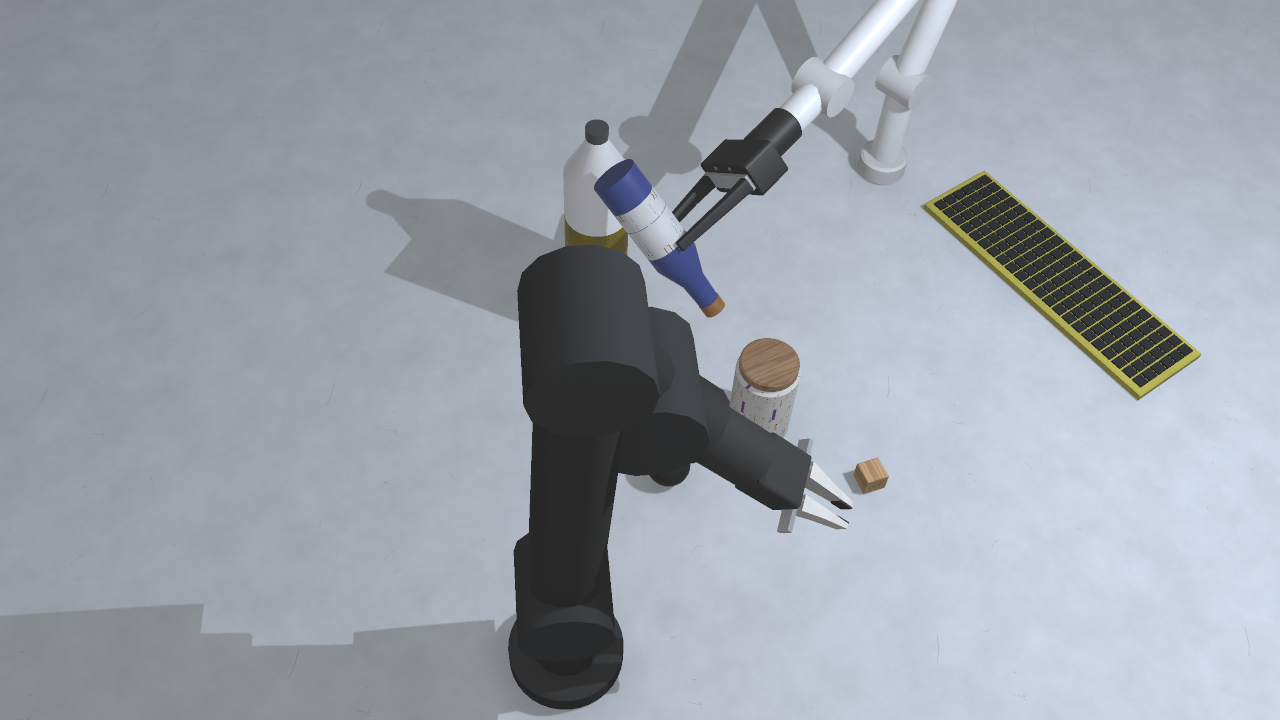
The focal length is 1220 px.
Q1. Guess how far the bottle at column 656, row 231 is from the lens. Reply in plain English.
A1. Somewhere near 1.50 m.

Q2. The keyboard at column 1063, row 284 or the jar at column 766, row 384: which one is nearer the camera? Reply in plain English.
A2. The jar, I think.

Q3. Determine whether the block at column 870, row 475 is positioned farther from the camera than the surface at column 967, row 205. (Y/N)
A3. N.

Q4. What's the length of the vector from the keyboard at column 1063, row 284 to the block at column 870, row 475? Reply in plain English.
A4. Looks like 0.47 m.

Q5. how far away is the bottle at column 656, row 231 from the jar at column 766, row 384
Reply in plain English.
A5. The distance is about 0.23 m.

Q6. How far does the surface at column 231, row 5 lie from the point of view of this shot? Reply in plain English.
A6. Roughly 2.12 m from the viewpoint.

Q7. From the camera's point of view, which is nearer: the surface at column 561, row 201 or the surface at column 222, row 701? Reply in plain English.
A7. The surface at column 222, row 701, it seems.

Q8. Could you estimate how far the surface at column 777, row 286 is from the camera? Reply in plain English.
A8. About 1.79 m.

